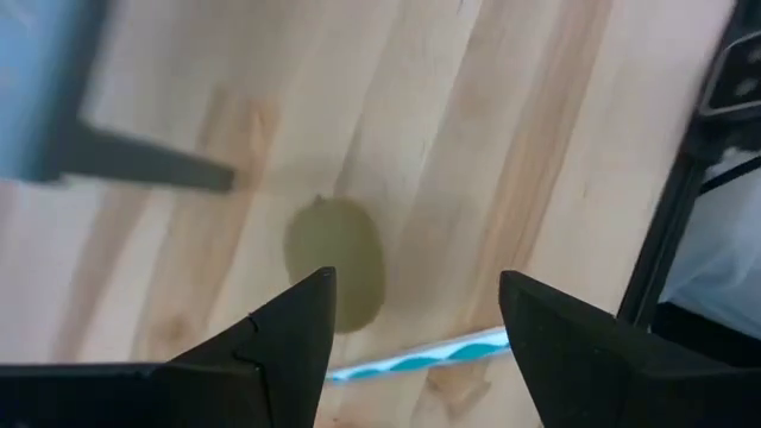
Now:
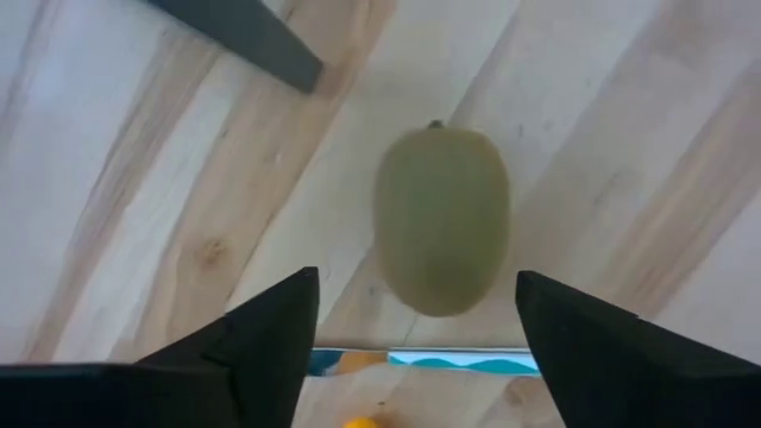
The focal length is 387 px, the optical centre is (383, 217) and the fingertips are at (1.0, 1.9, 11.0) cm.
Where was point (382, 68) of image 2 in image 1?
[280, 162]
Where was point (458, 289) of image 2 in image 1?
[357, 311]
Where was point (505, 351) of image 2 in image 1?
[417, 349]
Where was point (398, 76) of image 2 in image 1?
[292, 166]
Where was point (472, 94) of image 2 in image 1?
[347, 167]
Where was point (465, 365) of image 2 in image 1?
[387, 369]
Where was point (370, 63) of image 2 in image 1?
[270, 161]
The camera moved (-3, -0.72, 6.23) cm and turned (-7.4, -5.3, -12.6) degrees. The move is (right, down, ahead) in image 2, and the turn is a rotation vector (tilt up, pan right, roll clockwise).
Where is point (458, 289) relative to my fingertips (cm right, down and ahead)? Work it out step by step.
Match in image 1: (357, 311)
Lens distortion: small
Without the rotation = (357, 311) rotated by (7.4, 5.3, 12.6) degrees = (379, 256)
Shift in x = 379 - 458 = -79 px
Pixels from centre = 379 - 383 = -4 px
Depth = (focal length * move right - pixels from centre * move ahead) / shift = (387 * (-3) - (-4) * 6.23) / (-79) = (-1161 - (-24.92)) / (-79) = -1136.08 / (-79) = 14.4 cm
Right of the camera = (x - centre x) * depth / focal length = (458 - 383) * 14.4 / 387 = 2.8 cm
Down from the camera = (y - centre y) * depth / focal length = (289 - 217) * 14.4 / 387 = 2.7 cm
Offset = (right, down, depth) - fingertips = (2.8, 2.7, 14.4) - (1.0, 1.9, 11.0) = (1.8, 0.8, 3.4) cm
Is that point where the fingertips would close? no
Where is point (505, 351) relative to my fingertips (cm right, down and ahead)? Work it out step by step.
Match in image 1: (417, 349)
Lens distortion: small
Without the rotation = (417, 349) rotated by (7.4, 5.3, 12.6) degrees = (428, 304)
Shift in x = 428 - 505 = -77 px
Pixels from centre = 428 - 383 = 45 px
Depth = (focal length * move right - pixels from centre * move ahead) / shift = (387 * (-3) - 45 * 6.23) / (-77) = (-1161 - 280.35) / (-77) = -1441.35 / (-77) = 18.7 cm
Right of the camera = (x - centre x) * depth / focal length = (505 - 383) * 18.7 / 387 = 5.9 cm
Down from the camera = (y - centre y) * depth / focal length = (351 - 217) * 18.7 / 387 = 6.5 cm
Offset = (right, down, depth) - fingertips = (5.9, 6.5, 18.7) - (1.0, 1.9, 11.0) = (4.9, 4.6, 7.7) cm
Is that point where the fingertips would close? no
